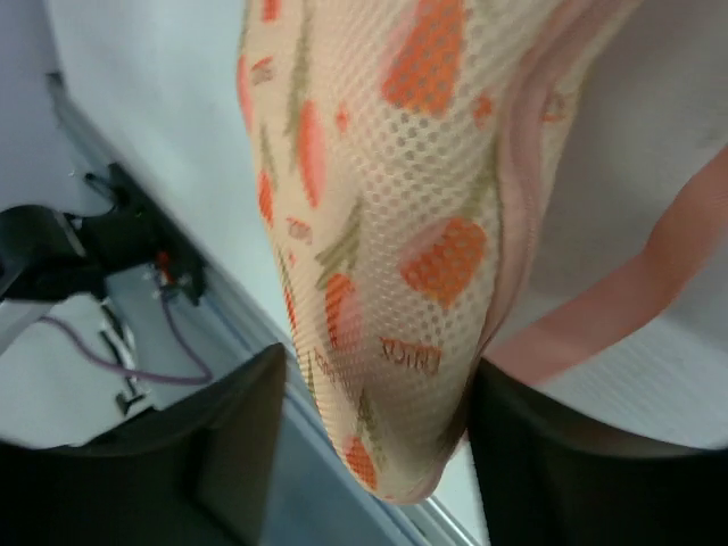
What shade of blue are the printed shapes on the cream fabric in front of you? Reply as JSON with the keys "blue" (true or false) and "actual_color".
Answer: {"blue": false, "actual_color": "orange"}
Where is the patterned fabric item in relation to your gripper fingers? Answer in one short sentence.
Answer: The lower end of the patterned fabric is between the two dark gripper fingers.
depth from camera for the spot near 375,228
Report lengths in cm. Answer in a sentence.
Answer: It's 12 cm away.
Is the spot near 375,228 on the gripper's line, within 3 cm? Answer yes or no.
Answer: No
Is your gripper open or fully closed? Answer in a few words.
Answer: Partly open, around the fabric
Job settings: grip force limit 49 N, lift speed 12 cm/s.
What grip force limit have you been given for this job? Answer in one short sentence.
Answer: The grip force limit is 49 N.
